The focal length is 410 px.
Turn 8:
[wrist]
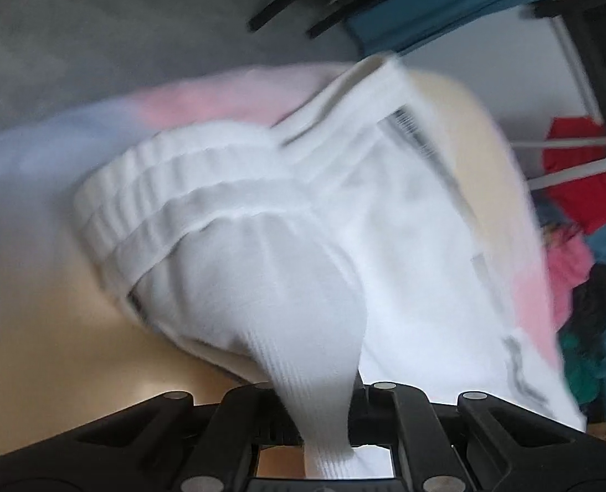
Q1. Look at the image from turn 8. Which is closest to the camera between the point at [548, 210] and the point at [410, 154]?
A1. The point at [410, 154].

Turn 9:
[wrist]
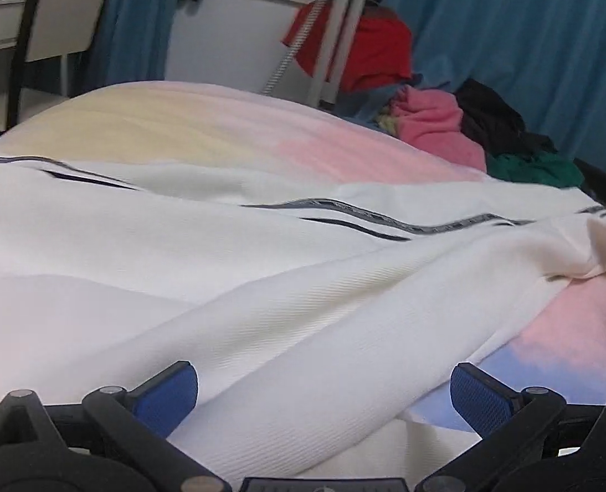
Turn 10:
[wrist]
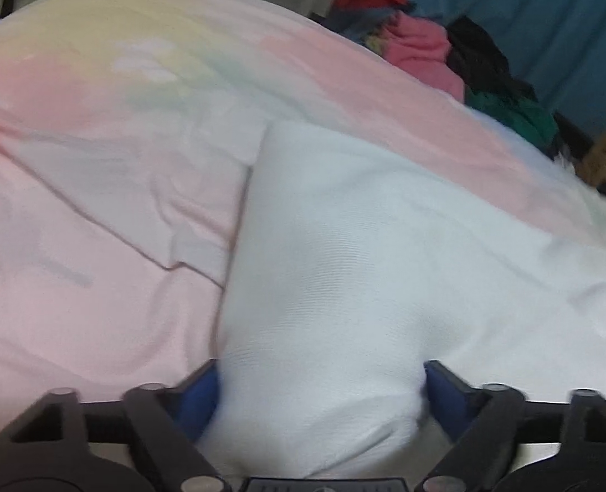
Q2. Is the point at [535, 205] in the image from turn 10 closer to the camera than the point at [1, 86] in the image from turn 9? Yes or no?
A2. Yes.

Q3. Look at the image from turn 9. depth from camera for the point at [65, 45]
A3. 1.05 m.

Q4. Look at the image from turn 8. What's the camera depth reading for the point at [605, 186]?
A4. 1.19 m.

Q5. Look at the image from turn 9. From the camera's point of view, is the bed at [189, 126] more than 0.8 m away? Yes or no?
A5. No.

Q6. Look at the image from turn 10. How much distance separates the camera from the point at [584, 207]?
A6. 0.62 m.

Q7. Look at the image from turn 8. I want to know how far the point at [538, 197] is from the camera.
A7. 1.45 m.

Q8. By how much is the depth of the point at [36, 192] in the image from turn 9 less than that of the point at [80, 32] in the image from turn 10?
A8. 0.15 m.

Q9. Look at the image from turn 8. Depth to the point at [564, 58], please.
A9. 1.39 m.

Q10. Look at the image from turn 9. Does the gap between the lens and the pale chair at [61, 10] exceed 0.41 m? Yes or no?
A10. Yes.

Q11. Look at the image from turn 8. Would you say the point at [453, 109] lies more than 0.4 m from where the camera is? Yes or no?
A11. Yes.

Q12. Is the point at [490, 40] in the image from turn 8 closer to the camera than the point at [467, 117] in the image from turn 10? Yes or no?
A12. No.

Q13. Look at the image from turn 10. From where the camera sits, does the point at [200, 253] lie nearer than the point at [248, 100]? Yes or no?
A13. Yes.

